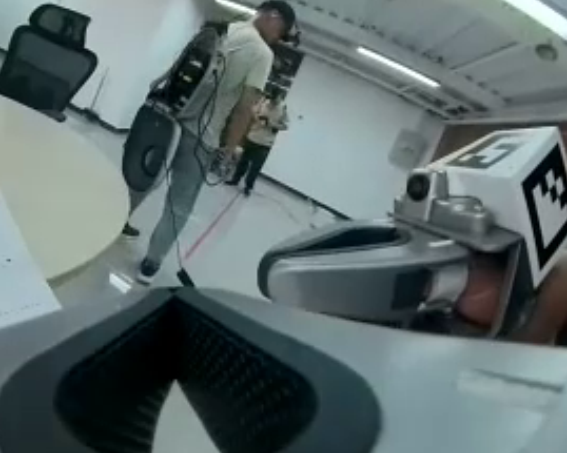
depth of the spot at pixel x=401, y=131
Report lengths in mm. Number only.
5480
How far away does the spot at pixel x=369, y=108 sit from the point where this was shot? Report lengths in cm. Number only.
531.4
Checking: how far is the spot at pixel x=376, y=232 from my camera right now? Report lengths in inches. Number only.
8.4
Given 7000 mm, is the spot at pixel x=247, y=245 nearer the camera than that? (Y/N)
Y
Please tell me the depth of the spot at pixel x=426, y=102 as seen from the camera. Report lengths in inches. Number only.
208.8
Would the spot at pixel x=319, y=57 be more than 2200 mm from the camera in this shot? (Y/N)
Y
